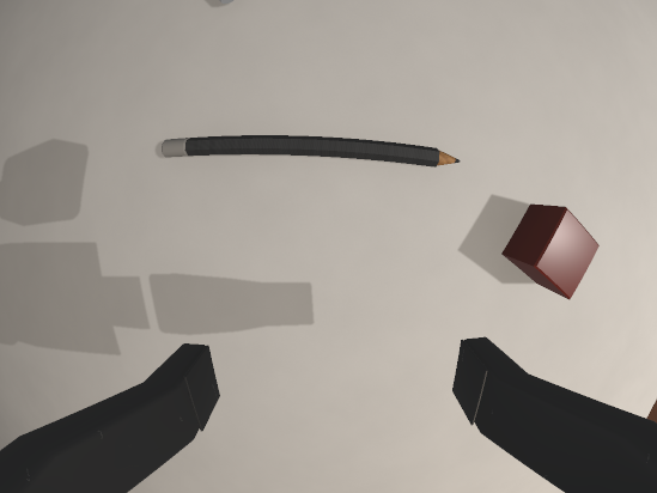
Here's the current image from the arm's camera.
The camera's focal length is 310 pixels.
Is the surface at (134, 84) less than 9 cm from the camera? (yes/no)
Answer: no
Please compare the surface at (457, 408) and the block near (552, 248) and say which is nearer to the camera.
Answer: the block near (552, 248)
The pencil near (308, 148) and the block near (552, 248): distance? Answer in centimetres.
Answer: 11.8 cm
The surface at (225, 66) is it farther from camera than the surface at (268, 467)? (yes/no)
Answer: no
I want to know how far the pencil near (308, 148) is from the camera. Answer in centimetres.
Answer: 13.1 cm
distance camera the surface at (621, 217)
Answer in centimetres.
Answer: 13.6 cm
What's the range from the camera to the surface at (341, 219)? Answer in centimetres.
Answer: 14.4 cm
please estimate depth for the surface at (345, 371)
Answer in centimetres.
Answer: 15.6 cm
